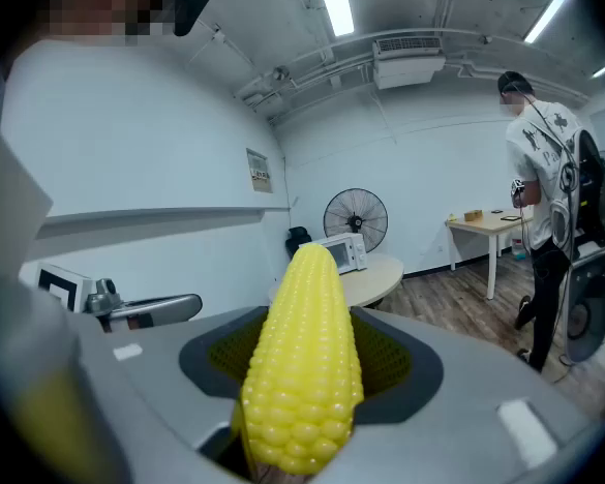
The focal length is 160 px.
Operator: Which of the point at x=392, y=284 or the point at x=390, y=189 is the shorter distance from the camera?
Robot: the point at x=392, y=284
Operator: Need to know if the white microwave at x=344, y=250 is further from the camera than the fan at x=355, y=213. Reply YES or NO.
Robot: NO
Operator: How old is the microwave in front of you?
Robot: Can't tell its age from the photo
Operator: Determine whether the point at x=398, y=249 is located at a distance greater than 410 centimetres from the camera. Reply YES or NO.
Robot: NO
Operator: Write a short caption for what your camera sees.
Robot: Yellow corn at the gripper in a white-walled room
Operator: Find the depth of the point at x=432, y=133. Say it as you would aloud.
Robot: one hundred fifty-two centimetres
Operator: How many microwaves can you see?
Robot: One
